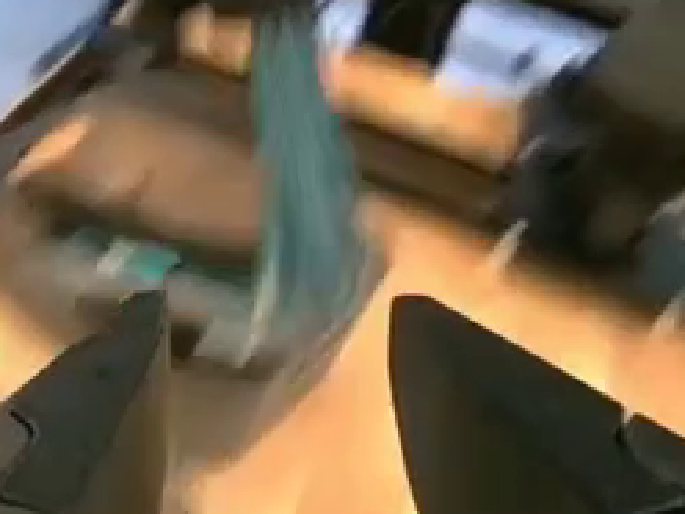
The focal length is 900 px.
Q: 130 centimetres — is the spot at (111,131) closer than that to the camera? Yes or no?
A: Yes.
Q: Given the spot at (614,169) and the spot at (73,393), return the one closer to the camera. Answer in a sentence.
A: Depth-wise, of the spot at (614,169) and the spot at (73,393), the nearer is the spot at (73,393).
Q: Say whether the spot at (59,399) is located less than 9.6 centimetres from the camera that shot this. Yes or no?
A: Yes.
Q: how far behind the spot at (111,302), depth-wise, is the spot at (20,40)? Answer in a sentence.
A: Depth-wise, the spot at (20,40) exceeds the spot at (111,302) by 176.3 centimetres.
